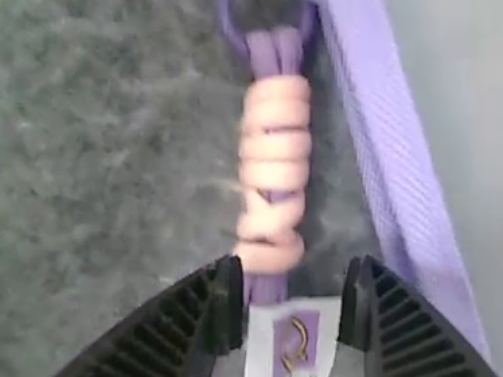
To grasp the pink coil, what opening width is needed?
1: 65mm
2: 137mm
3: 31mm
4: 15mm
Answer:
4
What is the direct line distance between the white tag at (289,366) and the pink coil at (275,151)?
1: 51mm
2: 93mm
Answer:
1
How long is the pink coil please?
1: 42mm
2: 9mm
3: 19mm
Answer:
1
